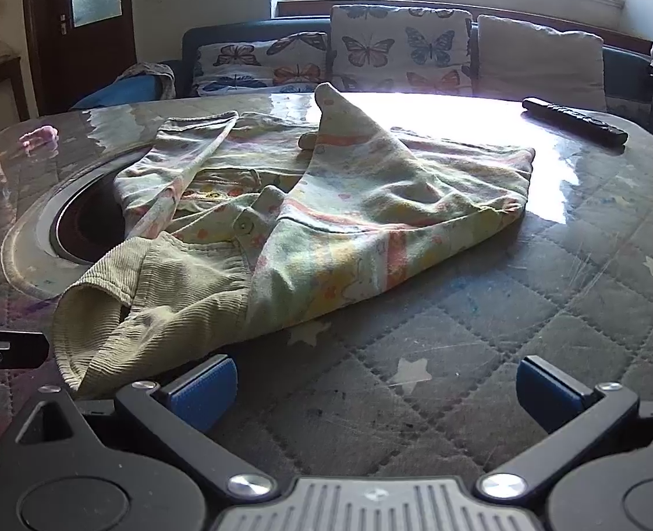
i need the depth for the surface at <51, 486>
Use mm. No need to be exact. 50
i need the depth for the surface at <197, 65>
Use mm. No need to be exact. 1758
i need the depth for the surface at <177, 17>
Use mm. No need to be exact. 1834
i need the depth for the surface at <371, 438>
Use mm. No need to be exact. 163
